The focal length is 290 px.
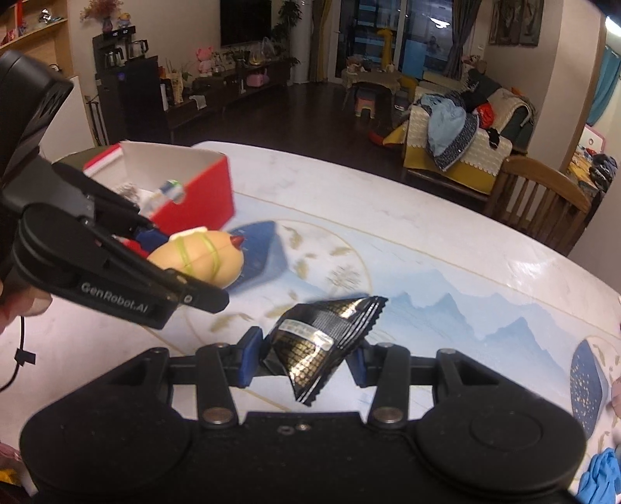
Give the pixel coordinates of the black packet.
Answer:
[318,341]

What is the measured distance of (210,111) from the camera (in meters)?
2.661

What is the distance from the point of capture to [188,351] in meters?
0.300

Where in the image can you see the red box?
(193, 190)

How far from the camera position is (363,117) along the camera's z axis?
2.963 metres

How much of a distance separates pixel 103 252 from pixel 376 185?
52.0 centimetres

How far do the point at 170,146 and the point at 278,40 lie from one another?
4.235 meters

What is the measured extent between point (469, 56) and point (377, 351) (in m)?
4.889

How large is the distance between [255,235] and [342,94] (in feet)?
13.495

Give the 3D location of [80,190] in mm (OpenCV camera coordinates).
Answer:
(-152, -50, 147)

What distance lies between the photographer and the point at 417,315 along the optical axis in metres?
0.346

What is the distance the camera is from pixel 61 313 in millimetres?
311

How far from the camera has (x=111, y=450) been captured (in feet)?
0.122

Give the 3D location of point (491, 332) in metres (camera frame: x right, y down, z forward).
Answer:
(0.255, 0.092, 0.327)

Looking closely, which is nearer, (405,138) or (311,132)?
(405,138)

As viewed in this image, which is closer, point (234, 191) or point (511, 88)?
point (234, 191)

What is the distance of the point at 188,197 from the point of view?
338 mm

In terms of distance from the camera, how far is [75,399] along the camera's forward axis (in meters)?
0.048

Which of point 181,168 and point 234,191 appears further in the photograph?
point 234,191
